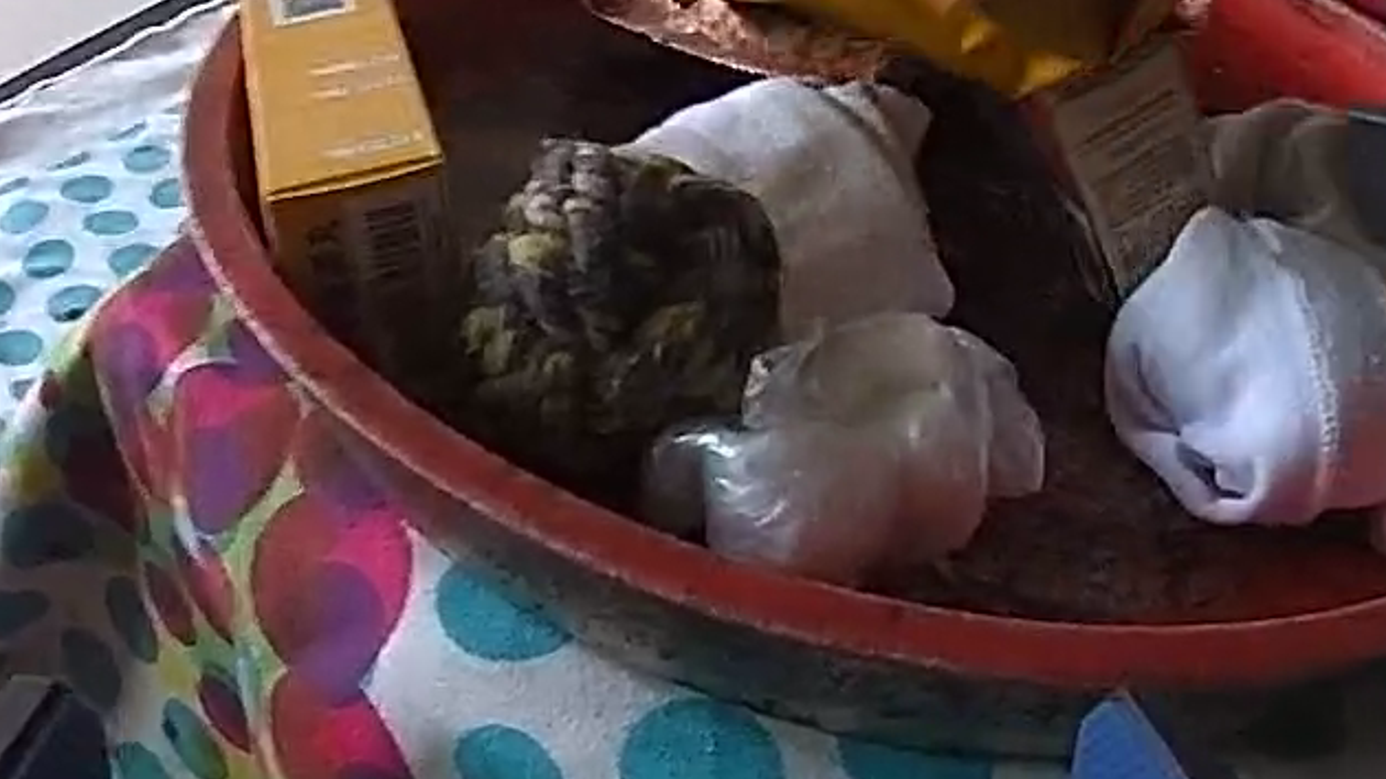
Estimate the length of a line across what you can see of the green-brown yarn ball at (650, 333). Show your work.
True span ≈ 4.6 cm
Edge pixels: (480, 248), (747, 382)
Span in the image = √((747 − 480)² + (382 − 248)²) = 299 px
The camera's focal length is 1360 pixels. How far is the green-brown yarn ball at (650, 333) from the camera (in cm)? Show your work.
Depth = focal length × true span / span in the image = 1360 × 4.6 / 299 = 20.9 cm
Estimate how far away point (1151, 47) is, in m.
0.240
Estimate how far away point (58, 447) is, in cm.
29.1
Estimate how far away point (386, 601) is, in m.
0.215
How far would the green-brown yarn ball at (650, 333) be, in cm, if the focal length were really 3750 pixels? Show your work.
Depth = focal length × true span / span in the image = 3750 × 4.6 / 299 = 57.7 cm
